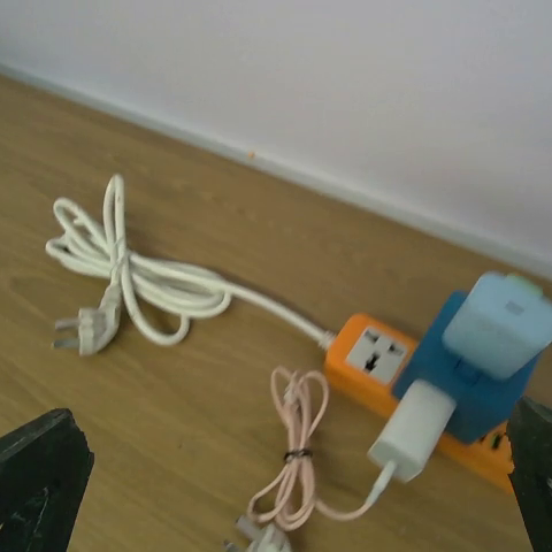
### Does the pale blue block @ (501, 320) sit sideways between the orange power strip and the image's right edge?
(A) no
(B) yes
B

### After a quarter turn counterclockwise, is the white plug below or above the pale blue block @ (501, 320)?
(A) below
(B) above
A

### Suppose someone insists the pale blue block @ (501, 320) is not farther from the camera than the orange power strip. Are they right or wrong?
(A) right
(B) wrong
A

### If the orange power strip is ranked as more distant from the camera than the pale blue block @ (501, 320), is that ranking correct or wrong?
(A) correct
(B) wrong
A

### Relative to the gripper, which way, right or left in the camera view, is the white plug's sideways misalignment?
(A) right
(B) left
A

